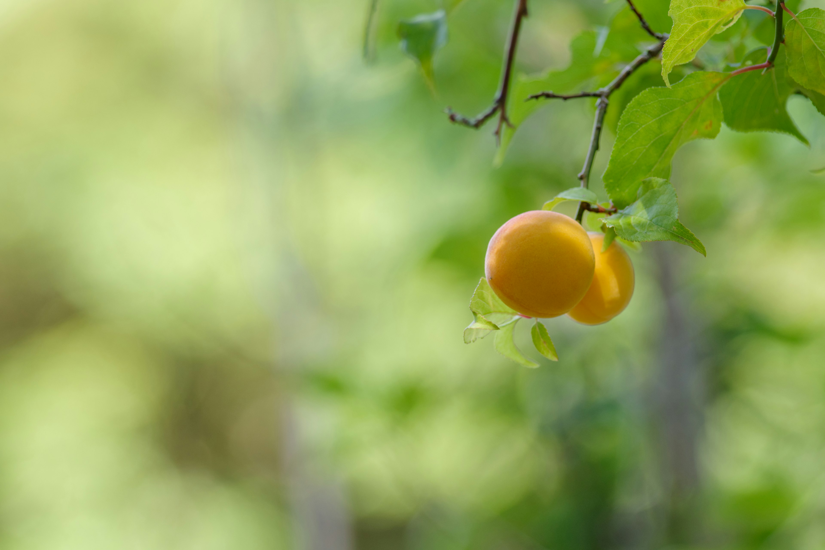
What distance separates the small leaf near fruit near 653,217 from the camera?
Roughly 24.9 centimeters from the viewpoint.

How much distance separates the camera from the green leaf near 662,130?
That's 28.3 centimeters.

From the thin twig near 592,148, how far is the small leaf near fruit near 653,217?
About 3.9 centimeters, straight-line.

